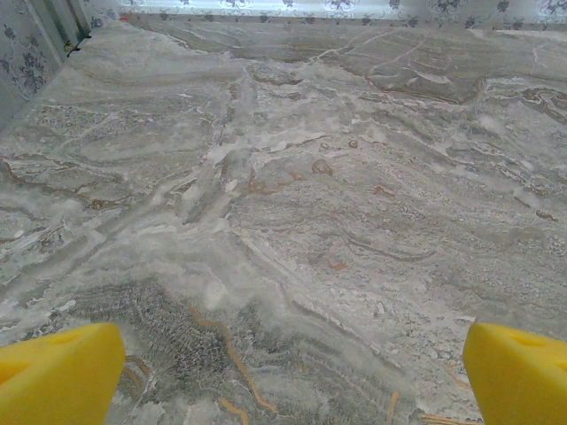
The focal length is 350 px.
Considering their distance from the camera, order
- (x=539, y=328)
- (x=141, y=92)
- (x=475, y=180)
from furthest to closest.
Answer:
(x=141, y=92), (x=475, y=180), (x=539, y=328)

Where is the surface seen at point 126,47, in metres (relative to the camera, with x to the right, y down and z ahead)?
(-0.161, -0.165, 0.343)

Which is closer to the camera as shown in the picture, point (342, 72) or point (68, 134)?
point (68, 134)

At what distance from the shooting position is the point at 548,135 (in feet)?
0.84

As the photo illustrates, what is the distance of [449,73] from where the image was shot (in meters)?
0.31

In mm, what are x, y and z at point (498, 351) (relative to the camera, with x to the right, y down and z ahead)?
(48, 32, 79)

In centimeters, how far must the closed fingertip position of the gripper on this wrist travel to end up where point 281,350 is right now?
7.1

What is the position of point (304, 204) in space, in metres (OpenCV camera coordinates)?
(0.010, -0.005, 0.214)

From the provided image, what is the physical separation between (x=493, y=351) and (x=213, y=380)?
4.47 inches

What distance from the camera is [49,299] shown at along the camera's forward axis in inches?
6.84

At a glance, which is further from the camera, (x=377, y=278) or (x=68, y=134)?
(x=68, y=134)

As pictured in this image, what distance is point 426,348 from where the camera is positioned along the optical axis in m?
0.16

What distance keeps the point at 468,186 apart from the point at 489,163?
31mm

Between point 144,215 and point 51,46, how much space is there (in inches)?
12.85

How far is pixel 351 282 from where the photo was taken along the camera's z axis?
0.18 metres

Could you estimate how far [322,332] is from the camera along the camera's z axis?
0.537ft

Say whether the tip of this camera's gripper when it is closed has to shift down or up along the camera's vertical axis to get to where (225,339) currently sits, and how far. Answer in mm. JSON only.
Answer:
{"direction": "down", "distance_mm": 24}

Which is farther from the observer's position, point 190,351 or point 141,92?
point 141,92

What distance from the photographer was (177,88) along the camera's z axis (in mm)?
295

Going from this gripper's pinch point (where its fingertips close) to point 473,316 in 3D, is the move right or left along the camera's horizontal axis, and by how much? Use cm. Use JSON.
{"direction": "right", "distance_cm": 8.9}

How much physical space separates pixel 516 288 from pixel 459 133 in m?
0.13

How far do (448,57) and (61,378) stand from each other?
37.3 cm

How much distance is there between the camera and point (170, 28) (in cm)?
36.9

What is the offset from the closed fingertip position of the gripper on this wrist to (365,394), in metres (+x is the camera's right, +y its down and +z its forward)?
(0.032, 0.042, 0.054)

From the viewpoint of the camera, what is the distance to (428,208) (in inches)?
8.32

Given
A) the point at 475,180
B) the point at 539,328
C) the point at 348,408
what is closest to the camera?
the point at 348,408

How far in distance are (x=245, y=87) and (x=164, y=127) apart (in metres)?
0.08
